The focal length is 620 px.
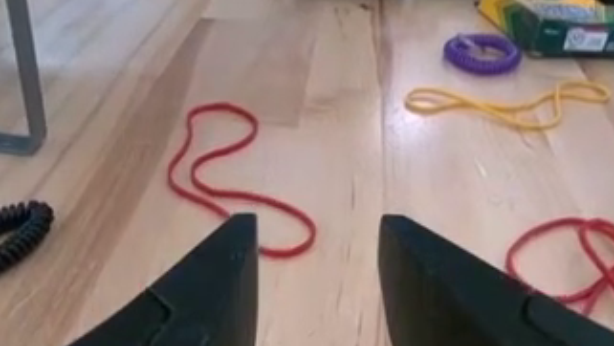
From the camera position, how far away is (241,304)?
8.5 cm

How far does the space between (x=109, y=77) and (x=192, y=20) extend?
4.32 inches

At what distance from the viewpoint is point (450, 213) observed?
0.29 meters

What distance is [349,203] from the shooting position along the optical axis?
0.959 ft

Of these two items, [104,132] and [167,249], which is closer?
[167,249]

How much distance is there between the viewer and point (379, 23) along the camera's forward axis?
18.92 inches

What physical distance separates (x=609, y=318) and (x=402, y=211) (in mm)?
92

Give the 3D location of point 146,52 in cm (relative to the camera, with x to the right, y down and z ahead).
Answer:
(-11.1, -8.3, 41.5)

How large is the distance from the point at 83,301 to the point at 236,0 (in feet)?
1.11

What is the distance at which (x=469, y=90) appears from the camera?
1.300 feet

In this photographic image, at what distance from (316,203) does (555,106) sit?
18.6 cm

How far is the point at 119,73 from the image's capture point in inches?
15.15

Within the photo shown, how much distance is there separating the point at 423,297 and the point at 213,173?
227mm

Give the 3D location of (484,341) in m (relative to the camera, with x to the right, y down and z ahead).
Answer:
(0.019, 0.018, 0.069)

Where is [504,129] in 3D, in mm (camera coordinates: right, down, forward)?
(111, -26, 360)

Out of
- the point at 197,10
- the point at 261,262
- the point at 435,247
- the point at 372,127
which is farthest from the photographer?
the point at 197,10

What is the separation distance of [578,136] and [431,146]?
0.09m

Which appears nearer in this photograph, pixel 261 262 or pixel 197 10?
pixel 261 262

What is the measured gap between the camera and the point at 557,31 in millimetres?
439

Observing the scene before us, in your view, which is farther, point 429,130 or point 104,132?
point 429,130

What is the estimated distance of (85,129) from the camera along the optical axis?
0.33 m

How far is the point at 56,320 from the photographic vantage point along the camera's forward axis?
22.1 centimetres

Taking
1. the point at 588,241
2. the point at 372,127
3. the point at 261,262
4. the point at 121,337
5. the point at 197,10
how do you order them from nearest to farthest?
the point at 121,337 → the point at 261,262 → the point at 588,241 → the point at 372,127 → the point at 197,10
